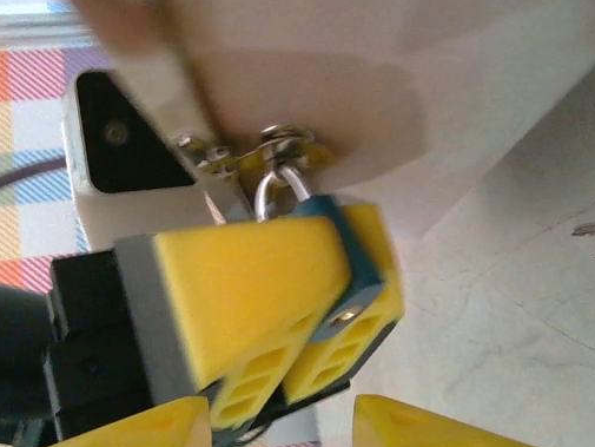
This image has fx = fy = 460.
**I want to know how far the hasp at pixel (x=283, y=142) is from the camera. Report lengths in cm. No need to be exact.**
10

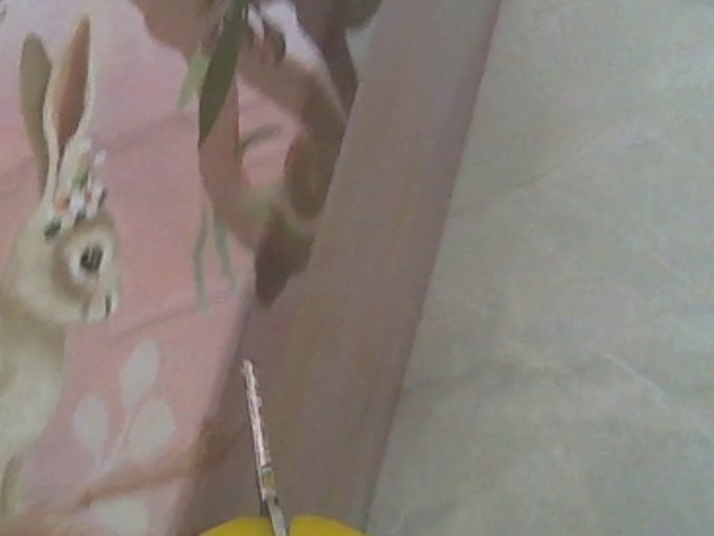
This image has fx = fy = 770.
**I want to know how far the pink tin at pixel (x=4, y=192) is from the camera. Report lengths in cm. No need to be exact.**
12

